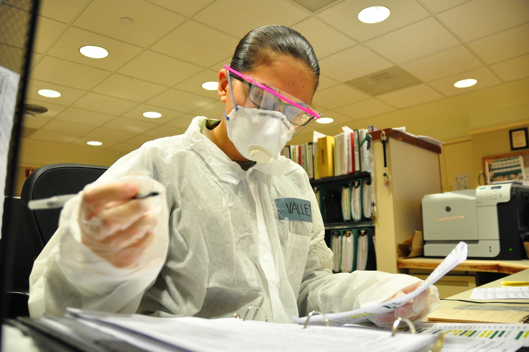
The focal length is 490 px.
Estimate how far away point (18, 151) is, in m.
0.452
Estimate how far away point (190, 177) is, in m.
0.858
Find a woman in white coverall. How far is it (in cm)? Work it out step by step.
Location: (213, 213)
Edge pixels: (29, 302), (302, 172)
Span in pixels = √((302 − 29)² + (302 − 172)²) = 302 px
True span ≈ 52.6 cm
Distance = focal length × true span / span in pixels = 490 × 52.6 / 302 = 85.3 cm
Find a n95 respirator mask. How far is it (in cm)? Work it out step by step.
Location: (258, 132)
Edge pixels: (226, 124), (289, 140)
Span in pixels = √((289 − 226)² + (140 − 124)²) = 65 px
True span ≈ 12.2 cm
Distance = focal length × true span / span in pixels = 490 × 12.2 / 65 = 92.0 cm
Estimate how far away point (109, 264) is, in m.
0.526
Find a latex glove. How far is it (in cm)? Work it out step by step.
Location: (119, 219)
Edge pixels: (106, 260), (134, 175)
Span in pixels = √((134 − 106)² + (260 − 175)²) = 89 px
True span ≈ 9.5 cm
Distance = focal length × true span / span in pixels = 490 × 9.5 / 89 = 52.3 cm
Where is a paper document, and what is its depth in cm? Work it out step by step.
Location: (392, 303)
Edge pixels: (298, 322), (465, 259)
Span in pixels = √((465 − 298)² + (322 − 259)²) = 178 px
True span ≈ 22.9 cm
Distance = focal length × true span / span in pixels = 490 × 22.9 / 178 = 63.0 cm
